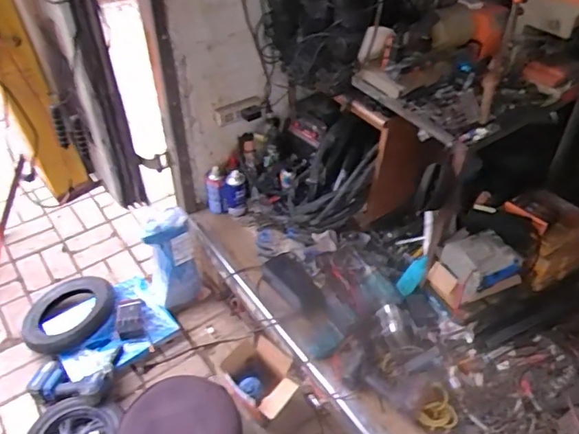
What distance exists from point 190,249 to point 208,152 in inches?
12.68

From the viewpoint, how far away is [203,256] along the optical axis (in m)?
1.707

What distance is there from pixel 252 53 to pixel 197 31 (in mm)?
185

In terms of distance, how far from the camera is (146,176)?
2.108 metres

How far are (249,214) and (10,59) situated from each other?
83.6cm

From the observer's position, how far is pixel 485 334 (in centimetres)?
132.3

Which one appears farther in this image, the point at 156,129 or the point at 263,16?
the point at 156,129

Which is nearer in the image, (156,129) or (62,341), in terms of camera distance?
(62,341)

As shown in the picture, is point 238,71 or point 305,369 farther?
point 238,71

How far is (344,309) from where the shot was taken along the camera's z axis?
138.5cm

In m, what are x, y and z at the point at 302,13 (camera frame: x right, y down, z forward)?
(0.035, -0.566, 1.369)

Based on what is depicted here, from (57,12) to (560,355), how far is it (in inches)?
62.31

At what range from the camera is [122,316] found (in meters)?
1.640

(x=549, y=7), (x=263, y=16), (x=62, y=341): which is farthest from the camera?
(x=62, y=341)

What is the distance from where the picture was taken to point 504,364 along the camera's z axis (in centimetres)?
126.9

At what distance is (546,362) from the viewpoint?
4.137 feet

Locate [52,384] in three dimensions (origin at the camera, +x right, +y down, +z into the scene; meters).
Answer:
(-0.718, 0.509, 1.495)

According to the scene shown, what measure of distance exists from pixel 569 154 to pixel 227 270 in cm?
113.1

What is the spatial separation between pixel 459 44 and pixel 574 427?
1.009m

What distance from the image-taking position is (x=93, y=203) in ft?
6.974

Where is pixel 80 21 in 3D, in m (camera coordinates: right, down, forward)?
(-0.551, -0.516, 1.303)

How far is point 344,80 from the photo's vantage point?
4.422ft

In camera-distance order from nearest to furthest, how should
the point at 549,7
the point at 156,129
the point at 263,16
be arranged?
the point at 549,7 < the point at 263,16 < the point at 156,129
